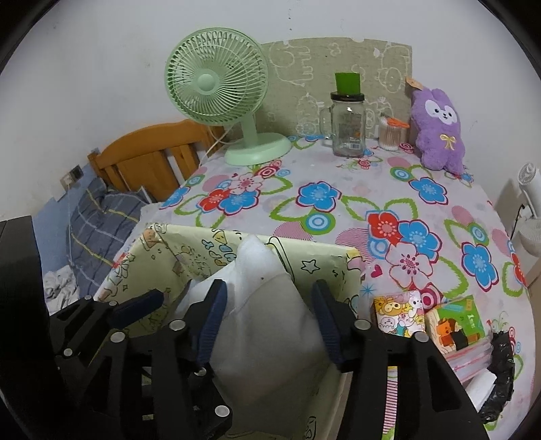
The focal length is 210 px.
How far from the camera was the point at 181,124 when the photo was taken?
587 millimetres

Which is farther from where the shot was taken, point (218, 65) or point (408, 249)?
point (218, 65)

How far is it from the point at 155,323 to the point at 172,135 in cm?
66.5

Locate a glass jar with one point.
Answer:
(348,125)

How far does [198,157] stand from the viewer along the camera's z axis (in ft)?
2.34

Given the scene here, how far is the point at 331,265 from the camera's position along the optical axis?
0.454 feet

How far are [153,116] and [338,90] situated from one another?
662 mm

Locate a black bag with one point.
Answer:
(503, 365)

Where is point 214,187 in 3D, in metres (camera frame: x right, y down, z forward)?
(-0.114, -0.094, 0.422)

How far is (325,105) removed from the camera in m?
0.47

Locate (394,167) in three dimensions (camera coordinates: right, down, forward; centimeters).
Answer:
(26.4, -13.6, 36.5)

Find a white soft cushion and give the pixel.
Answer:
(266, 324)

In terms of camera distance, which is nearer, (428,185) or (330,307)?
(330,307)

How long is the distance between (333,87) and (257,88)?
24.1cm

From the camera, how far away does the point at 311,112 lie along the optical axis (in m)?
0.50

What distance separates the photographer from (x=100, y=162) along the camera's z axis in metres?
0.86

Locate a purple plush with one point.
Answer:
(440,129)

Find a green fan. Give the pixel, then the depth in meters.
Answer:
(216, 81), 0.292 meters

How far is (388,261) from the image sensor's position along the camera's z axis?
22.3 cm

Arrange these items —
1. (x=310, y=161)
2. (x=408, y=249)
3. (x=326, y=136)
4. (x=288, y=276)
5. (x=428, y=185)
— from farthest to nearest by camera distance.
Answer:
1. (x=326, y=136)
2. (x=310, y=161)
3. (x=428, y=185)
4. (x=408, y=249)
5. (x=288, y=276)

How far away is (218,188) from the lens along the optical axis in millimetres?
414

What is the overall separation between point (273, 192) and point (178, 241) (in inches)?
8.55
